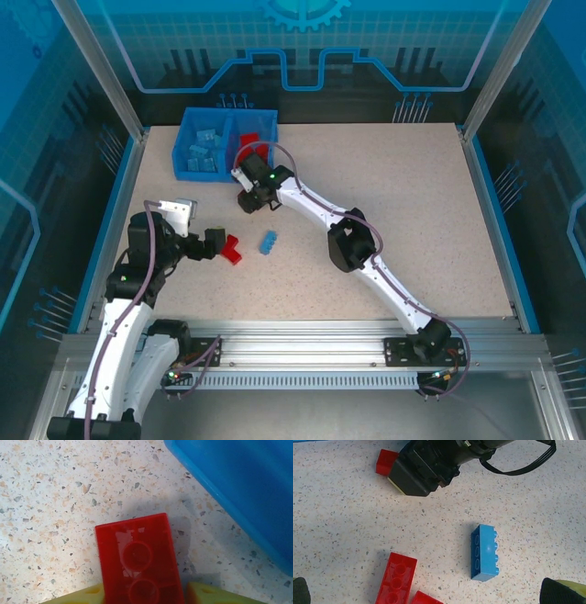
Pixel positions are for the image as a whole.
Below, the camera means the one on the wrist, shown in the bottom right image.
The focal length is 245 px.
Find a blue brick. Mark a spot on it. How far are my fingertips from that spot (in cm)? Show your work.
Where the fingertips would meet: at (424, 591), depth ≈ 9.3 cm
Blue brick: at (484, 551), depth ≈ 28.9 cm
Forward = object depth − fingertip depth = 28.9 − 9.3 = 19.6 cm
Right of the fingertips ≈ 7.4 cm
Down from the fingertips ≈ 2.5 cm
Straight-line distance = √(forward² + right² + down²) = √(19.6² + 7.4² + 2.5²) = 21.1 cm
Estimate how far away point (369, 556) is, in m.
0.293
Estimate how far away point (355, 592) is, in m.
0.270
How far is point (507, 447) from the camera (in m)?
0.436
